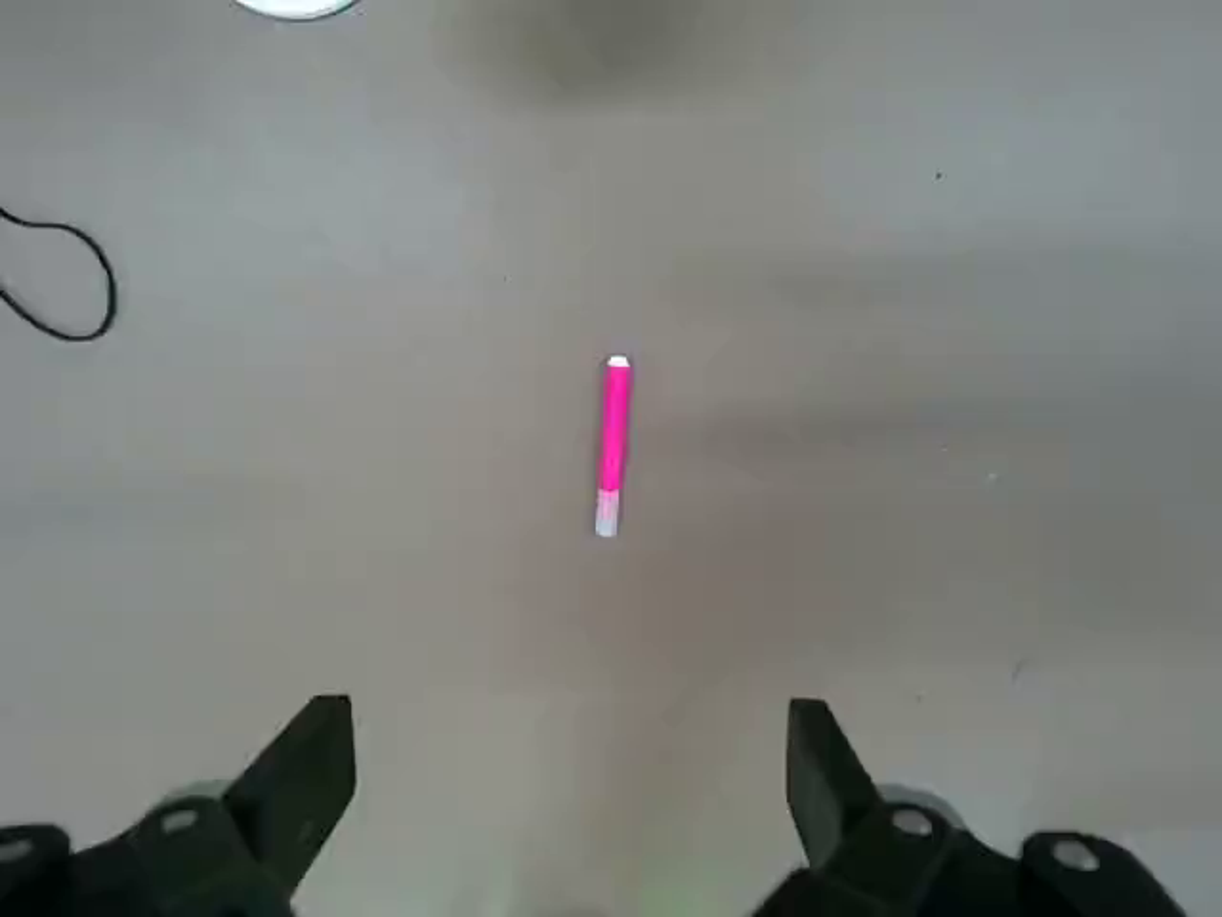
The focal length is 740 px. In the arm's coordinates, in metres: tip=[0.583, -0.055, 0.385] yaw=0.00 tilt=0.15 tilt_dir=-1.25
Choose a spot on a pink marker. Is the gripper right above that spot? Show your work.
Pink marker: pixel (617, 381)
Going straight down, the gripper lands at: (585, 396)
Gap right in the picture ≈ 0.022 m
Gap up in the picture ≈ 0.012 m
Picture right, in the arm's axes = (cos(yaw), sin(yaw)) = (cos(0.00), sin(0.00)) = (1.000, 0.000)
Picture up, in the arm's axes = (-sin(yaw), cos(yaw)) = (0.000, 1.000)
Move = gap right · picture right + gap up · picture up = 0.022 · (1.000, 0.000) + 0.012 · (0.000, 1.000) = (0.022, 0.012) m
New position = tip + move = (0.583, -0.055) + (0.022, 0.012) = (0.605, -0.043) m
Length of the move = √(0.022² + 0.012²) = 0.025 m
Lined up (within 0.02 m)? 0.025 ≥ 0.02, so no
